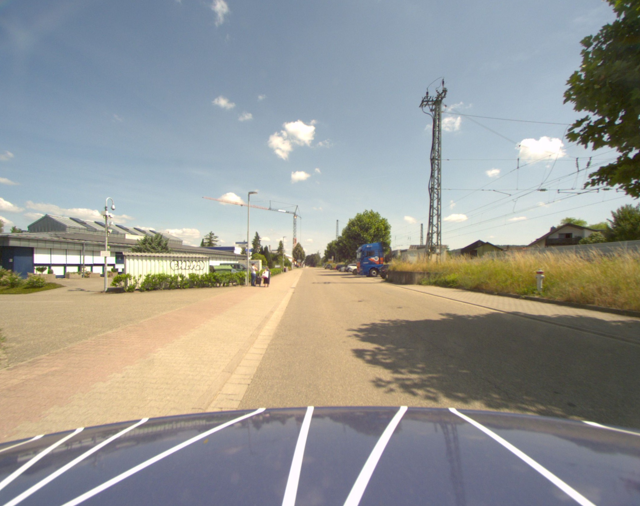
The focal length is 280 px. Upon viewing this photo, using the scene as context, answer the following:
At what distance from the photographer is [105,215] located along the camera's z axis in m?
15.3

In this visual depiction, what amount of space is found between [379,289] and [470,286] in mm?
5400

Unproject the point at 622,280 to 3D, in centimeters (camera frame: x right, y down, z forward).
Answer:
(904, 86, 853)

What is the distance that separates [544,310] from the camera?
9482 millimetres

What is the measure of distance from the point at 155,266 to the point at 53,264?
1410 cm

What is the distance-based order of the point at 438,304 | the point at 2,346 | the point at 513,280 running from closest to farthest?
1. the point at 2,346
2. the point at 438,304
3. the point at 513,280

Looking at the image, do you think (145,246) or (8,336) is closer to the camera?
(8,336)

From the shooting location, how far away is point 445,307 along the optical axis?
10.4 m

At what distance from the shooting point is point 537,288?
11.6m

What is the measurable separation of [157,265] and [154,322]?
32.6 ft

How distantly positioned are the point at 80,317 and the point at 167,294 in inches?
255

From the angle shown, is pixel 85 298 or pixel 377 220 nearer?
pixel 85 298

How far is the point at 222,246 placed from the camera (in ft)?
238

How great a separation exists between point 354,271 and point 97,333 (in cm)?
3901

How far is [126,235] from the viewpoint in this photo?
37260 mm

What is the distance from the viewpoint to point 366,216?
39.5 meters

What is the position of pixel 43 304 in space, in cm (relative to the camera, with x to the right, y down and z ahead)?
(-1218, 228, 1160)

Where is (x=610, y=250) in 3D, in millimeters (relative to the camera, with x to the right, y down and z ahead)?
(27714, -156, 27363)

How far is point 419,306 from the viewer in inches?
436

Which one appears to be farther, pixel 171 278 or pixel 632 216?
pixel 632 216

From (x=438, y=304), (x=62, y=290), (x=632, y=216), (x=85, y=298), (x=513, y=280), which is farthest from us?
(x=632, y=216)

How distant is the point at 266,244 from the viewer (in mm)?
56804

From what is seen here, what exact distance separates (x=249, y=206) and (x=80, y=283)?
14.9 meters
